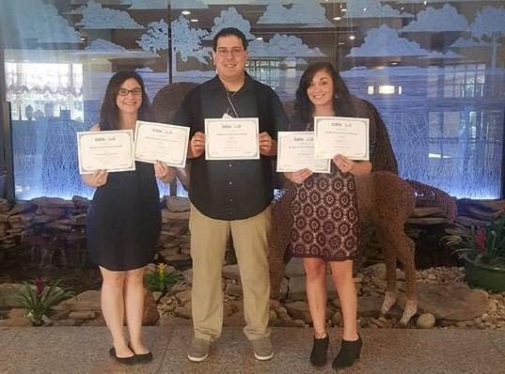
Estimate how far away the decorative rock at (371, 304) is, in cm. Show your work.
Edge pixels: (357, 301), (382, 301)
Actual size ≈ 16.2 cm
Apparent size = 382 - 357 = 25 px
Focal length ≈ 600 px
Distance from the camera = focal length · actual size / apparent size = 600 · 16.2 / 25 = 388.8 cm
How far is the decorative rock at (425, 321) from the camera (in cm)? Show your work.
Edge pixels: (416, 321), (435, 321)
Actual size ≈ 12.3 cm
Apparent size = 435 - 416 = 19 px
Distance from the camera = focal length · actual size / apparent size = 600 · 12.3 / 19 = 388.4 cm
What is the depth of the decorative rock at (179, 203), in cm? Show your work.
Edge pixels: (165, 204), (190, 204)
Actual size ≈ 20.5 cm
Apparent size = 190 - 165 = 25 px
Distance from the camera = focal length · actual size / apparent size = 600 · 20.5 / 25 = 492.0 cm
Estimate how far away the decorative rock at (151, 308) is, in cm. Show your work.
Edge pixels: (149, 292), (146, 326)
Actual size ≈ 21.1 cm
Apparent size = √((149 - 146)² + (326 - 292)²) = 34 px
Distance from the camera = focal length · actual size / apparent size = 600 · 21.1 / 34 = 372.4 cm
